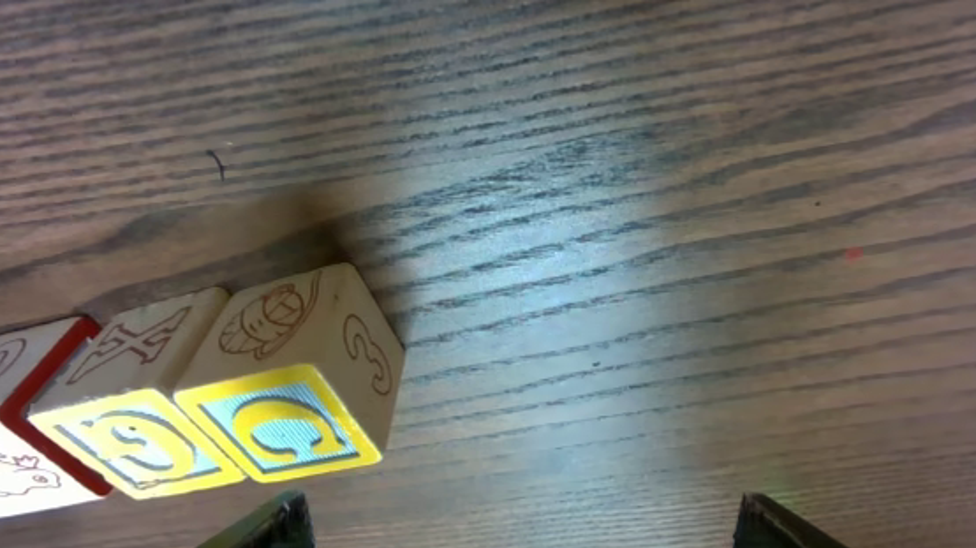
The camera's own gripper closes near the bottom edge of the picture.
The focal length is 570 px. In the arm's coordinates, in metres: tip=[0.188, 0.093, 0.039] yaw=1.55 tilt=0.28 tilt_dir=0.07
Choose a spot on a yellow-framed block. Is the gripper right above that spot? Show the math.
Yellow-framed block: at (272, 414)
Where the gripper would land: (515, 327)
Error right in the picture ≈ -0.046 m
Error up in the picture ≈ 0.006 m (measured parallel to the ground, though from here the point appears below the landing spot)
Picture right, in the arm's axes = (cos(yaw), sin(yaw)) = (cos(1.55), sin(1.55)) = (0.021, 1.000)
Picture up, in the arm's axes = (-sin(yaw), cos(yaw)) = (-1.000, 0.021)
Move = error right · picture right + error up · picture up = -0.046 · (0.021, 1.000) + 0.006 · (-1.000, 0.021) = (-0.007, -0.046) m
Goal = tip + move = (0.188, 0.093) + (-0.007, -0.046) = (0.181, 0.047) m
Length of the move = √((-0.007)² + (-0.046)²) = 0.047 m
Lined up (within 0.02 m)? 0.047 ≥ 0.02, so no
